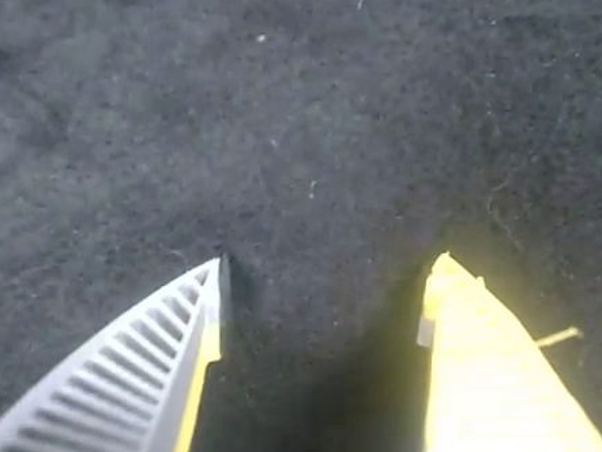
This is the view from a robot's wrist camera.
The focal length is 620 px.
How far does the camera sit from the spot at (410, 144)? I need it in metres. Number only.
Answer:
0.123
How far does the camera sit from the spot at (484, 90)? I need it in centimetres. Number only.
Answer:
12.1
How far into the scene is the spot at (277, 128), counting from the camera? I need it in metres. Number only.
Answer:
0.123
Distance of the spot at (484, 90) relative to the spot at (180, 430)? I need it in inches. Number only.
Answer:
3.3
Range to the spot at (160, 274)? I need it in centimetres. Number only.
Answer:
12.6
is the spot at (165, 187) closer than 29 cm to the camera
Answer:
yes
